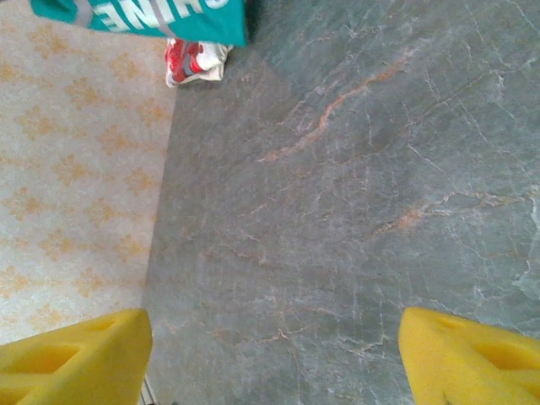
Going by the hand-eye camera, the hand must shift toward the teal cloth located at 220,21 up.
The lateral offset of the teal cloth located at 220,21 from the gripper fingertips is 59 millimetres to the left.
Along where the gripper points, the separation between its tips and the teal cloth located at 220,21 is 344 millimetres.
